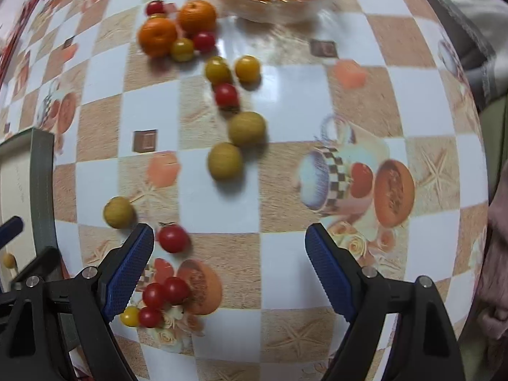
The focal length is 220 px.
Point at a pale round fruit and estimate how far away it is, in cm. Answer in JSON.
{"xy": [225, 158], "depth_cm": 14.6}
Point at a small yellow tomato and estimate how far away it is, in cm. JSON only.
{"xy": [130, 318], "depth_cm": 15.6}
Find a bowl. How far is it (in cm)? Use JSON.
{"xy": [291, 12], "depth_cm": 13.6}
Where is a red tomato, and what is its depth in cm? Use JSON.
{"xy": [176, 290], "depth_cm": 15.0}
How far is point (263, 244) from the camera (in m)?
0.157
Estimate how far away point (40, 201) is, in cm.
18.6
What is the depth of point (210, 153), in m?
0.152
